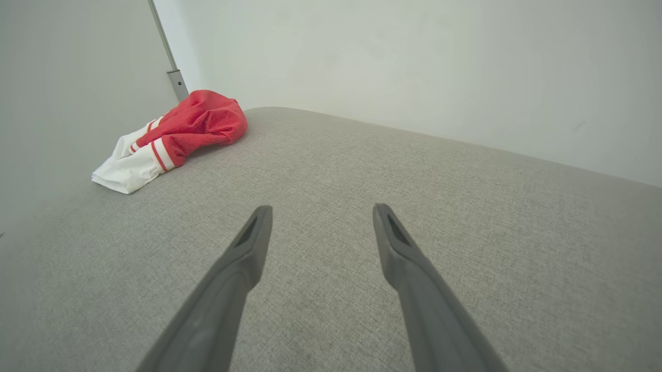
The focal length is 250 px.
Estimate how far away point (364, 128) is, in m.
0.385
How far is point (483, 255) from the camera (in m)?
0.171
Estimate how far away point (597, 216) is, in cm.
19.3
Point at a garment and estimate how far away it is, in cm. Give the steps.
Location: (170, 137)
Endpoints: (91, 177), (238, 104)
Size in pixels = √((238 − 91)² + (177 − 104)²) = 164 px
Real size ≈ 21.7 cm
Distance from the camera = focal length × real size ÷ size in pixels = 250 × 21.7 ÷ 164 = 33.1 cm
